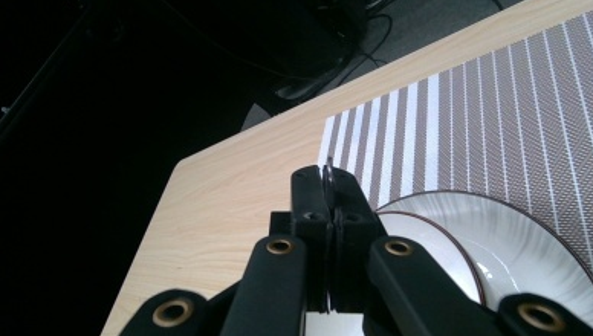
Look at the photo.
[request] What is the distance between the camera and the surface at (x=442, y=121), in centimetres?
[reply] The surface at (x=442, y=121) sits about 31.3 cm away.
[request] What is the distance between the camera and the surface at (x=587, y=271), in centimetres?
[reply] The surface at (x=587, y=271) sits about 16.6 cm away.
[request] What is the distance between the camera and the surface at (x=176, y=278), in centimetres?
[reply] The surface at (x=176, y=278) sits about 52.1 cm away.
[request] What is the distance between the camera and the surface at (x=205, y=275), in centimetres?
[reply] The surface at (x=205, y=275) sits about 46.3 cm away.
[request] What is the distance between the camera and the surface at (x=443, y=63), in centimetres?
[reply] The surface at (x=443, y=63) sits about 34.9 cm away.
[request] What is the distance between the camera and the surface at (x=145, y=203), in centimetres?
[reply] The surface at (x=145, y=203) sits about 131.5 cm away.
